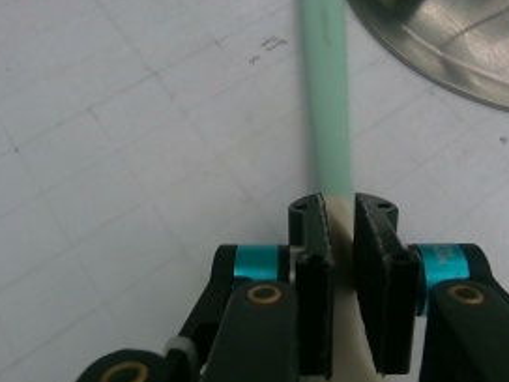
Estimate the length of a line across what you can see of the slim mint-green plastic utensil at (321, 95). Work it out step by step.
Physical size ≈ 1.3 cm
Opposite edges: (307, 96), (346, 94)
Size in the image = sqrt((346 - 307)^2 + (96 - 94)^2) = 39 px
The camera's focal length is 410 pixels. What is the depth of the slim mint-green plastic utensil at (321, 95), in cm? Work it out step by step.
Depth = focal length * physical size / size in the image = 410 * 1.3 / 39 = 13.7 cm
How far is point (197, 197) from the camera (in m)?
0.12
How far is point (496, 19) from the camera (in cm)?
14.3
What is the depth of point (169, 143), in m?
0.12
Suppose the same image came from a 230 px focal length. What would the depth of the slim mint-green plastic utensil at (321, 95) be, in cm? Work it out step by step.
Depth = focal length * physical size / size in the image = 230 * 1.3 / 39 = 7.7 cm
